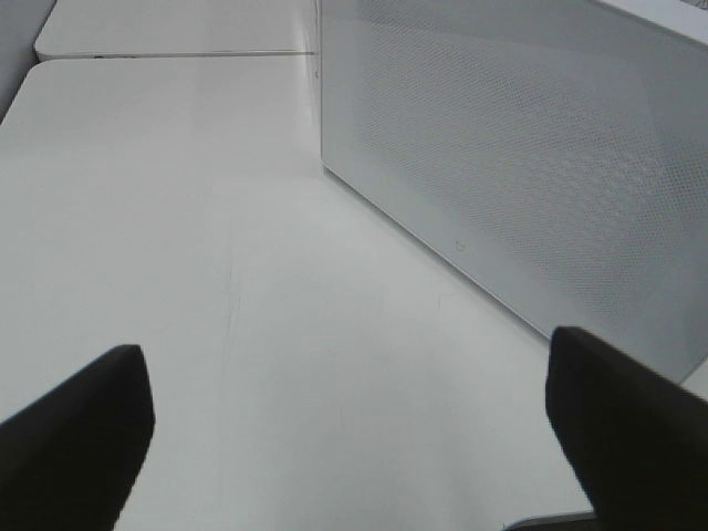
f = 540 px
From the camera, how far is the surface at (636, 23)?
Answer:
25.8 centimeters, roughly.
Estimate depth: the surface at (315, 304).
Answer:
Looks like 44.9 centimeters.
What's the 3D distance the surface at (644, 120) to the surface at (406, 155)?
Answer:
About 19.1 centimeters apart.
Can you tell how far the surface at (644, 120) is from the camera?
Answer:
The camera is 27.7 centimeters from the surface at (644, 120).
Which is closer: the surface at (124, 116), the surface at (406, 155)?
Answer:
I'd say the surface at (406, 155).
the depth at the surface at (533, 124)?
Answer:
About 33.0 centimeters from the camera.
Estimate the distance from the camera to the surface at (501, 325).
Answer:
I'd say 43.9 centimeters.
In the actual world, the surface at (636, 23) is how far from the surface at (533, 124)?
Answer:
Looks like 8.2 centimeters.
